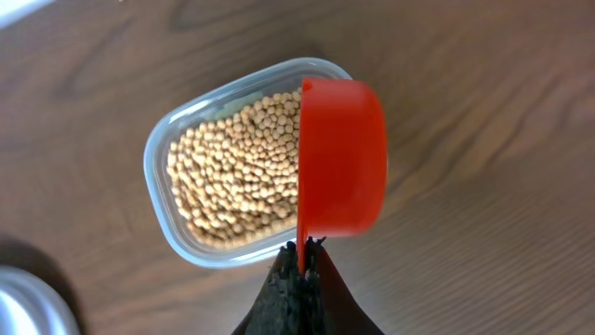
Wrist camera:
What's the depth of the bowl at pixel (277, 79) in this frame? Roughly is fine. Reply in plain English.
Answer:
In camera coordinates, the bowl at pixel (277, 79) has a depth of 22 cm.
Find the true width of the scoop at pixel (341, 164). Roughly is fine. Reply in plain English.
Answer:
The breadth of the scoop at pixel (341, 164) is about 3 cm.
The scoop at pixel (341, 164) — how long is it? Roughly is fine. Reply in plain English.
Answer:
The estimate for the length of the scoop at pixel (341, 164) is 5 cm.
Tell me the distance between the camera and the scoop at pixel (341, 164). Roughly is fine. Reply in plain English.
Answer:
The distance from the camera to the scoop at pixel (341, 164) comes out to 9 cm.
